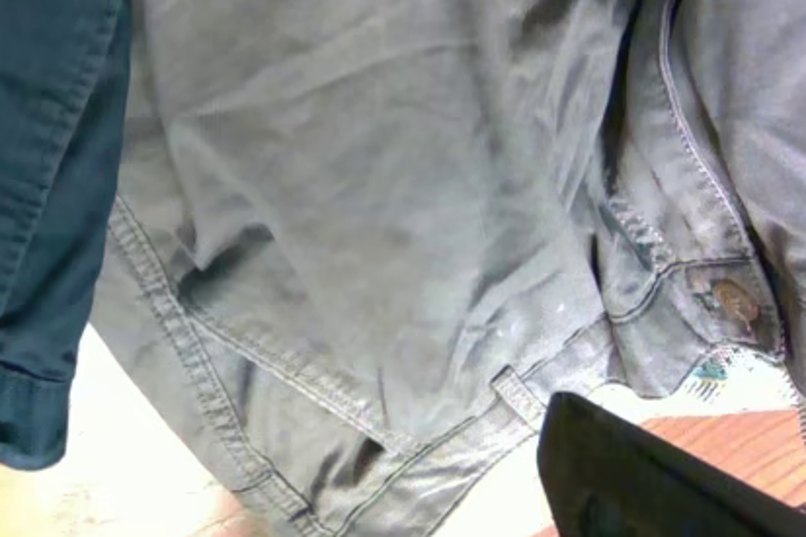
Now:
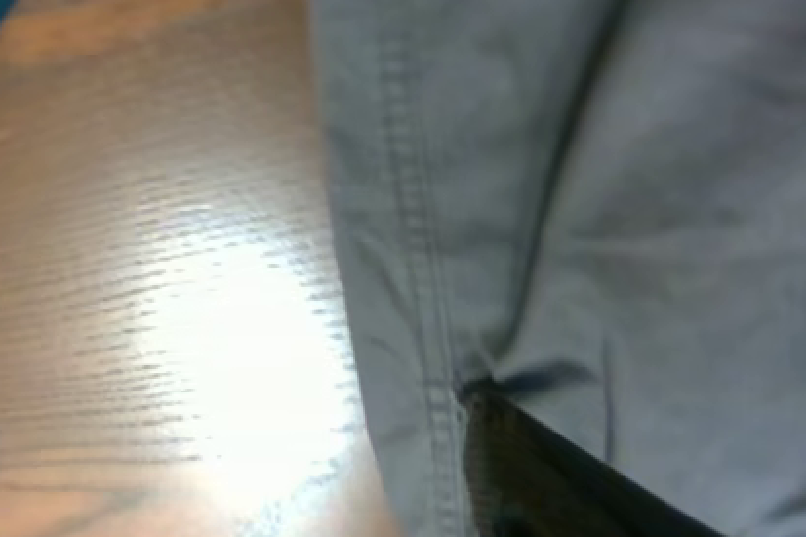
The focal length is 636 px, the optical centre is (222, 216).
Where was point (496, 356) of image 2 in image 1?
[191, 245]
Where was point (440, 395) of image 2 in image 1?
[163, 303]
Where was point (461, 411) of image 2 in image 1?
[188, 310]
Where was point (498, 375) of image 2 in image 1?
[199, 262]
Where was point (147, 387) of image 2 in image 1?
out of view
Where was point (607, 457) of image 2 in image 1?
[320, 303]
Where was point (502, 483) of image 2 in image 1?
on the gripper
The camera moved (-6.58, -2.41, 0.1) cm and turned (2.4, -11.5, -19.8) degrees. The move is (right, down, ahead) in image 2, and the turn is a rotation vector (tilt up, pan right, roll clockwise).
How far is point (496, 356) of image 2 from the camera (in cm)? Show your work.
Same point in image 1: (191, 245)
Lens distortion: small
Corrected for the turn = (191, 245) rotated by (-2.4, 11.5, 19.8) degrees = (304, 281)
Disparity in x = 304 − 496 = -192 px
Pixels from centre = 304 − 222 = 82 px
Depth = (focal length × move right − pixels from centre × move ahead) ÷ disparity = (636 × (-6.58) − 82 × 0.1) ÷ (-192) = (-4184.88 − 8.2) ÷ (-192) = -4193.08 ÷ (-192) = 21.8 cm
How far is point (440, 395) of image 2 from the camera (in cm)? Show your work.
Same point in image 1: (163, 303)
Lens distortion: small
Corrected for the turn = (163, 303) rotated by (-2.4, 11.5, 19.8) degrees = (258, 326)
Disparity in x = 258 − 440 = -182 px
Pixels from centre = 258 − 222 = 36 px
Depth = (focal length × move right − pixels from centre × move ahead) ÷ disparity = (636 × (-6.58) − 36 × 0.1) ÷ (-182) = (-4184.88 − 3.6) ÷ (-182) = -4188.48 ÷ (-182) = 23.0 cm
